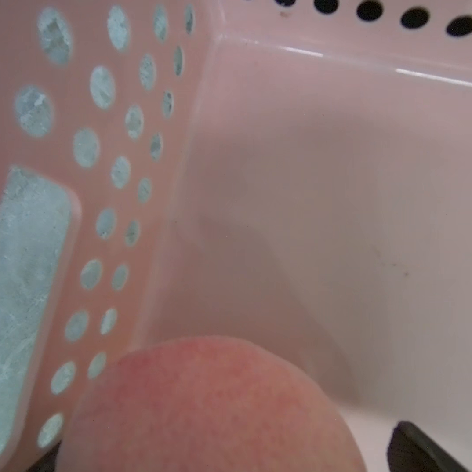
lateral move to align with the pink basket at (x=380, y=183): 53 millimetres to the right
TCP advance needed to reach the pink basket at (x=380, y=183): 52 millimetres
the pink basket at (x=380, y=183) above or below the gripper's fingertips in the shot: above
